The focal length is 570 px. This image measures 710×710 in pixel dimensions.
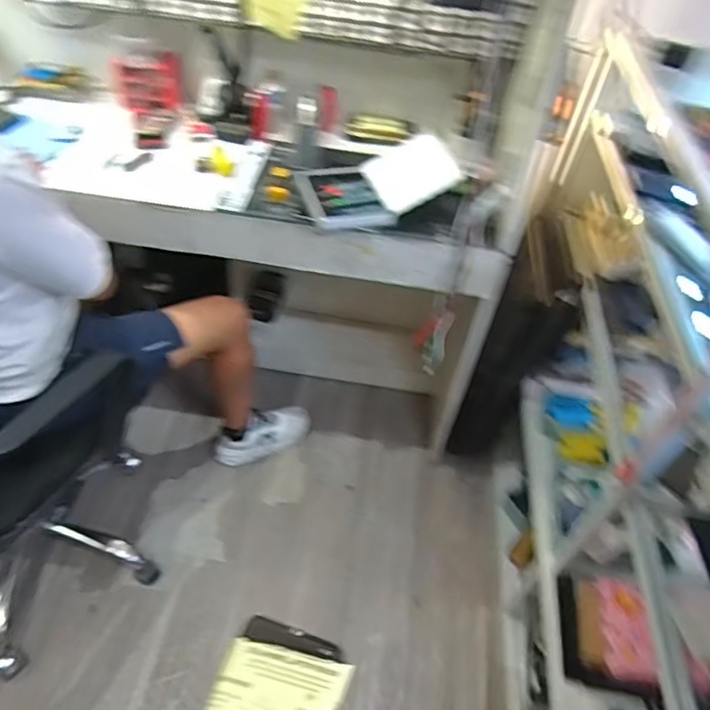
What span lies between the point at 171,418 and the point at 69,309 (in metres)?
0.721

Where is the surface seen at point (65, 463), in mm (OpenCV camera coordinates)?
(-533, 200, 1052)

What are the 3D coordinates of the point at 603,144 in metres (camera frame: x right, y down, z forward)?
(0.560, -0.475, 1.287)

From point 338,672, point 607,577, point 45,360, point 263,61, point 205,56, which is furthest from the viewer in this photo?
point 263,61

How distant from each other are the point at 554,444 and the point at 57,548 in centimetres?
123.3

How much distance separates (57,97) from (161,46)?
1.015 feet

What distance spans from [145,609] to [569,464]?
3.452 feet

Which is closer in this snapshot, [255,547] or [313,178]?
[313,178]

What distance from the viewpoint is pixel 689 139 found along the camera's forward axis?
0.898m

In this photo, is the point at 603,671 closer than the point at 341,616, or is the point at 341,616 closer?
the point at 603,671

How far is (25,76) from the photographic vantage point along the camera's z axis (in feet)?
4.547

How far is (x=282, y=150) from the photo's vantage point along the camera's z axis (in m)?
1.303

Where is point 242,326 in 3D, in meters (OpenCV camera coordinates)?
(-0.265, -0.067, 1.347)

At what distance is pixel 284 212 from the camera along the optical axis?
115.6cm

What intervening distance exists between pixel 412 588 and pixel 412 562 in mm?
80

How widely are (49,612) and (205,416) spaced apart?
0.624 m

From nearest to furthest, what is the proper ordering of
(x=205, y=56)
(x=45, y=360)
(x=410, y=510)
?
(x=45, y=360), (x=205, y=56), (x=410, y=510)

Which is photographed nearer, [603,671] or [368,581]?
[603,671]

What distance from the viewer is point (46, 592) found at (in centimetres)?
136.3

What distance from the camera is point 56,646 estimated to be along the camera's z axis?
1.278 metres

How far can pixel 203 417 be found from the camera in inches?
67.94

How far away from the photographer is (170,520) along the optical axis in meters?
1.514

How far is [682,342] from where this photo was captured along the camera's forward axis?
91.6cm
